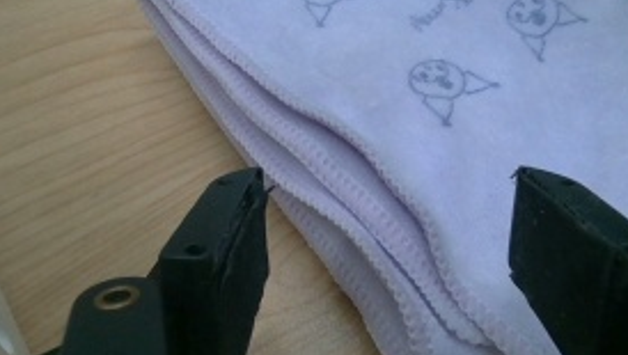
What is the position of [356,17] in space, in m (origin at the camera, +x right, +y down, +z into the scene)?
(0.015, -0.057, 0.175)

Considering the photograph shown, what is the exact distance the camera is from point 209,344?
0.237 feet

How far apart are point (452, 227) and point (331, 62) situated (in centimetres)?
6.7

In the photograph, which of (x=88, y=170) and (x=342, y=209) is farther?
(x=88, y=170)

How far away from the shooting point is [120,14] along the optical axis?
20.7cm

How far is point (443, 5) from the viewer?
179 millimetres

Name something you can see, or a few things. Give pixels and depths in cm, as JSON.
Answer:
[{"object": "towel", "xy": [491, 97], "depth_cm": 15.7}]

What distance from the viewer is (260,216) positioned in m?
0.093

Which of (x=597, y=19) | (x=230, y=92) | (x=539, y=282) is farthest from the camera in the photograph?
(x=597, y=19)

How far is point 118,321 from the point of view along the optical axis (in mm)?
62

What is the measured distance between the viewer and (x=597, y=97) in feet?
0.523

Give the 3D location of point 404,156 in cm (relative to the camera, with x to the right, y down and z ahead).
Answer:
(2.6, -0.6, 14.0)

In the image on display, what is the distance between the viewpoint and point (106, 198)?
0.159 meters

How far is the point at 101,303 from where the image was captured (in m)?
0.066

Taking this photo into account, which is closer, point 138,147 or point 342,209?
point 342,209

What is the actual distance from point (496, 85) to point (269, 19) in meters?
0.079

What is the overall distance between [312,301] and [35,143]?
107 millimetres

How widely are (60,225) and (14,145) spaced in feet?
0.122
